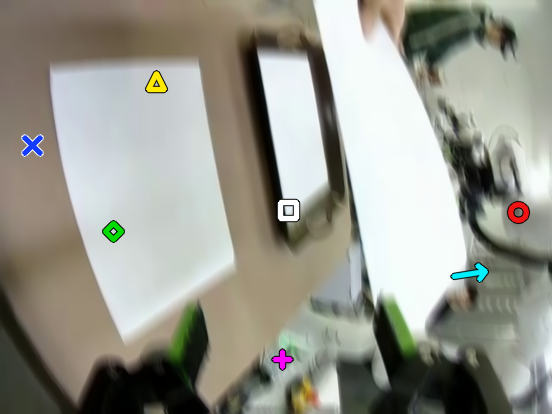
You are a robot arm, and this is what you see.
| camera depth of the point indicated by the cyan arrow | 490.4 centimeters. |
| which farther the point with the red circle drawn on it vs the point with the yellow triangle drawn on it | The point with the red circle drawn on it. |
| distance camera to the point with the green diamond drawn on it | 29.9 centimeters. |
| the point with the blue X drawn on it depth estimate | 21.9 centimeters. |
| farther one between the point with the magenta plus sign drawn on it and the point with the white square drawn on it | The point with the magenta plus sign drawn on it. |
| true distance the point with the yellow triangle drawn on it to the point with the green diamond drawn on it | 18.1 centimeters. |
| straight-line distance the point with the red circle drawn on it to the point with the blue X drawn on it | 79.6 centimeters. |
